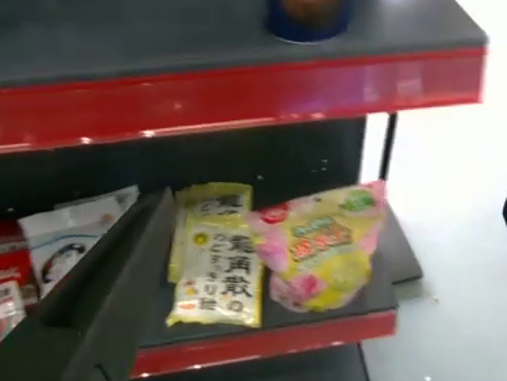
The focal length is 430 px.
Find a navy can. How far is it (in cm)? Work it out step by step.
Location: (310, 5)
Endpoints: (268, 11), (352, 11)
Span in pixels = 352 − 268 = 84 px
True span ≈ 5.7 cm
Distance = focal length × true span / span in pixels = 430 × 5.7 / 84 = 29.2 cm
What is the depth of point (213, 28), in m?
0.314
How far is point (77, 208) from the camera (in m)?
0.668
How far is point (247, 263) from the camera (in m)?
0.666
